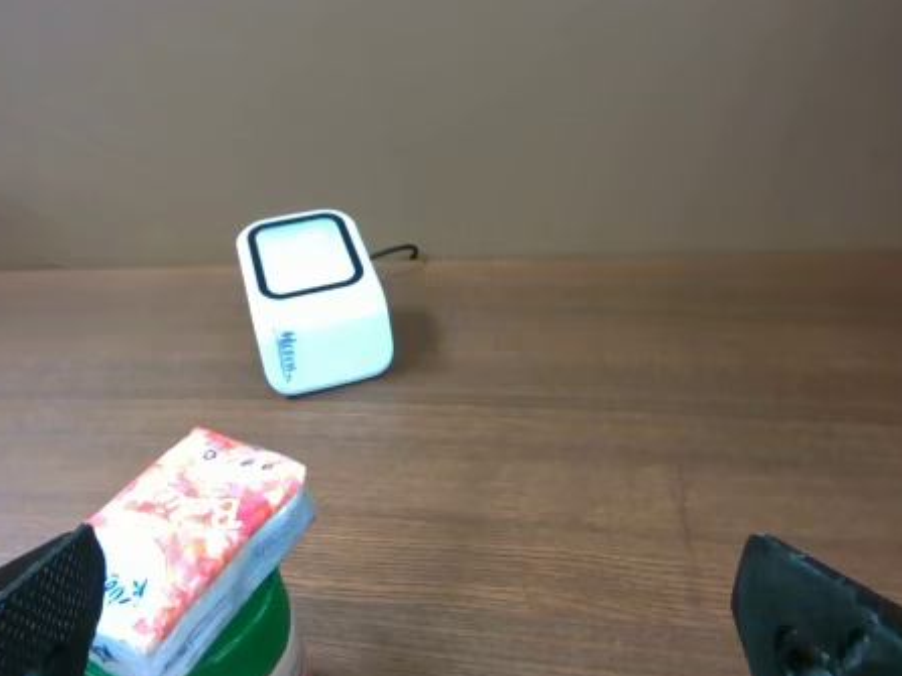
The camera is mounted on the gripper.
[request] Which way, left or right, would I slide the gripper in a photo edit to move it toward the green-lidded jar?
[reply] left
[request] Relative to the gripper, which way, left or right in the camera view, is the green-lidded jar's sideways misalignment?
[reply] left
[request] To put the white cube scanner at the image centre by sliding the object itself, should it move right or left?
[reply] right
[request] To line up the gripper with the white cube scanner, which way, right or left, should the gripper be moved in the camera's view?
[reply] left
